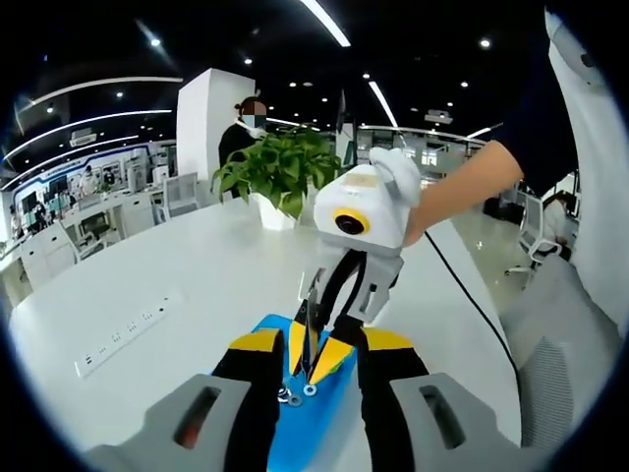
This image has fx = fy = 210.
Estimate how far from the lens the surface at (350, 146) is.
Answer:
Roughly 170.9cm.
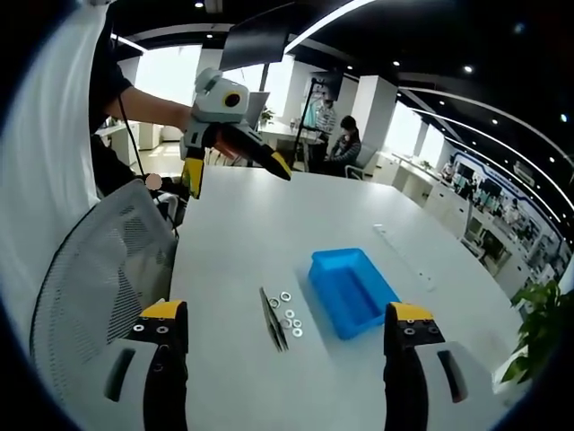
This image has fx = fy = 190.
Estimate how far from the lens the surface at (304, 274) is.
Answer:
Roughly 36.3cm.
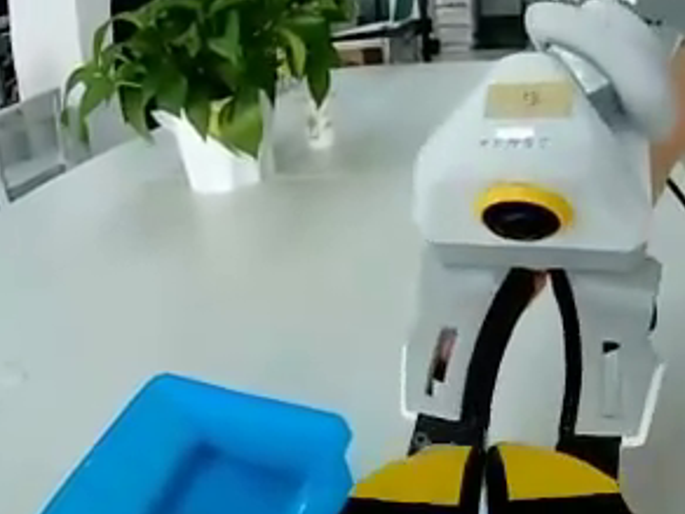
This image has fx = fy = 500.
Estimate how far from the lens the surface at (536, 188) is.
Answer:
Roughly 12.0cm.
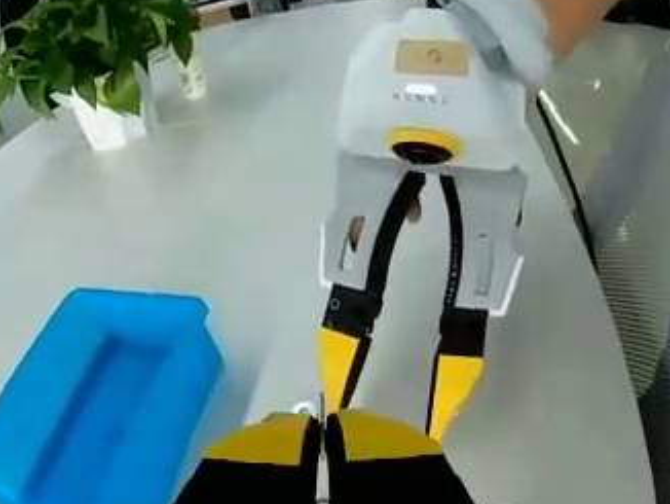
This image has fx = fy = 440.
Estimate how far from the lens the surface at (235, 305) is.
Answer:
Roughly 31.8cm.
